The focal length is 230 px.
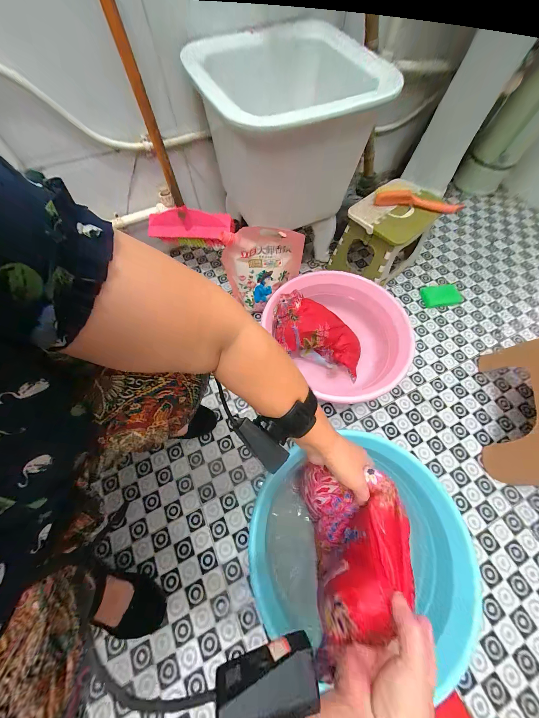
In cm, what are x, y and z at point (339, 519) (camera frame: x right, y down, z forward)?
(10.4, 23.9, 34.2)

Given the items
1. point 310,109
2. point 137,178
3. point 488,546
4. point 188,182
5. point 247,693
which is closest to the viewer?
point 247,693

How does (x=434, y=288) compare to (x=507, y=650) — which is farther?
(x=434, y=288)

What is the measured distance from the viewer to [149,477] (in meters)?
0.522

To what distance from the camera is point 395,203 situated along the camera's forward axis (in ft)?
2.024

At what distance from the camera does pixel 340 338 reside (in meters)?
0.548

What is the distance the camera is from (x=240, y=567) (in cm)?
45.9

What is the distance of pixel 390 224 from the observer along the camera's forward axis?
1.921 feet

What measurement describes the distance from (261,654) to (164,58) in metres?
0.899

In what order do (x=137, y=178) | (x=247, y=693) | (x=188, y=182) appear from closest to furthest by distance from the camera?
(x=247, y=693) → (x=137, y=178) → (x=188, y=182)

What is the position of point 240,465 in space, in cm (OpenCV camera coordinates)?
(-6.8, 24.6, 53.2)

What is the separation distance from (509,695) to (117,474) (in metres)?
0.816

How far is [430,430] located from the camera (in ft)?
1.871

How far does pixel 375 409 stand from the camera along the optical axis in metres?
0.587

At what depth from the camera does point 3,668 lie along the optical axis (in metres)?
0.199

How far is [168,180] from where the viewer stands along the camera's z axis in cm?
55.0

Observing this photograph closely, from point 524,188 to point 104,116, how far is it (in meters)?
1.469

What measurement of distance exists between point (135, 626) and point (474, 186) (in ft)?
5.541

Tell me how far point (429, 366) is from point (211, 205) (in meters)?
0.811

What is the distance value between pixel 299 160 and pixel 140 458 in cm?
75.5

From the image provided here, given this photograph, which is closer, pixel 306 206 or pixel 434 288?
pixel 306 206

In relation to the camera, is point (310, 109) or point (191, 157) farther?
point (191, 157)

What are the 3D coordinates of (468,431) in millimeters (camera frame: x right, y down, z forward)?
(490, 178, 568)
